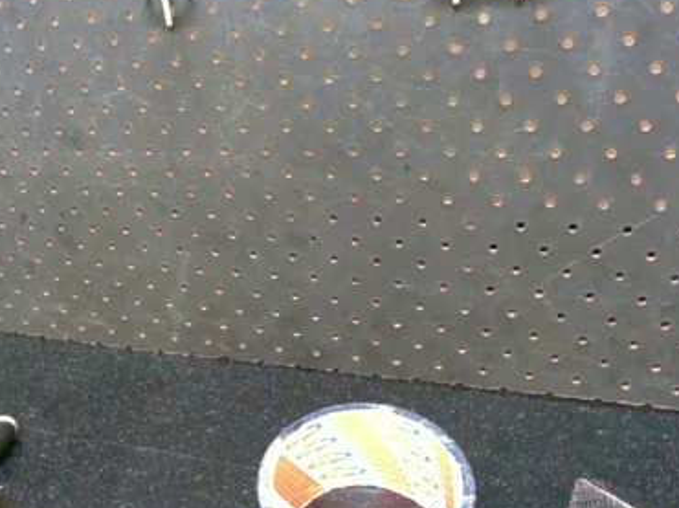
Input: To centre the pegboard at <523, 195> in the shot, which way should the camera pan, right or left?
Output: right
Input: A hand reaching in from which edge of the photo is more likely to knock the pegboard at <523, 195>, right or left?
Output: right
